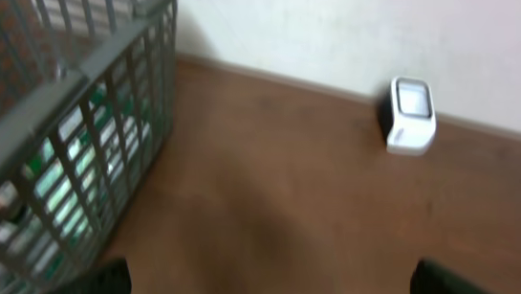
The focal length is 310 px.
### How much should the hand move in the plane perpendicular to the gripper's axis to point right at the grey basket seen at column 75, row 98 (centimeters)?
left by 12.2 cm; up by 2.5 cm

### how far forward along the tool axis is the grey basket seen at column 75, row 98 relative to the finger tips
[centimeters]
about 12.0 cm

